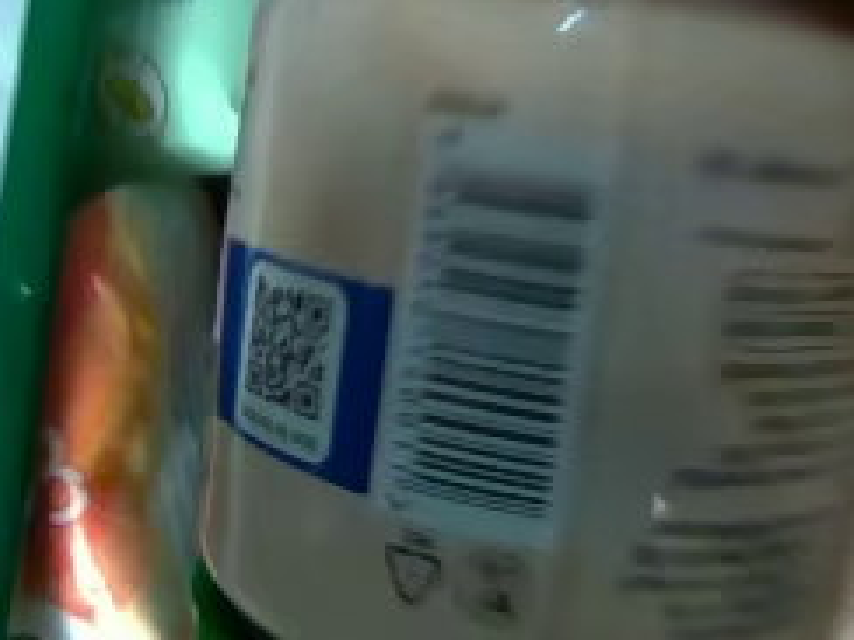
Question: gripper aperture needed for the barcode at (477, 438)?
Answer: 13 mm

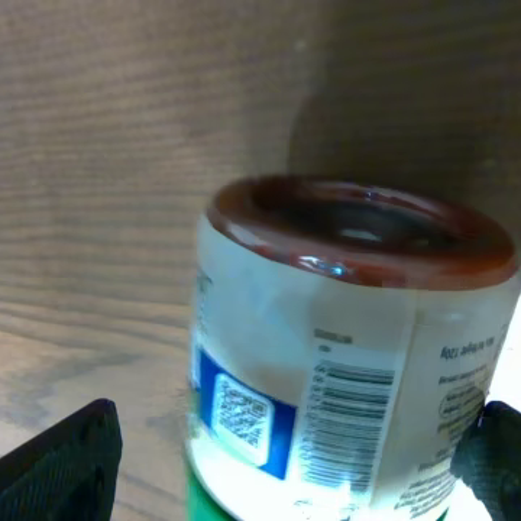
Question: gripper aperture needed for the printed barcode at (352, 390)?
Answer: 12 mm

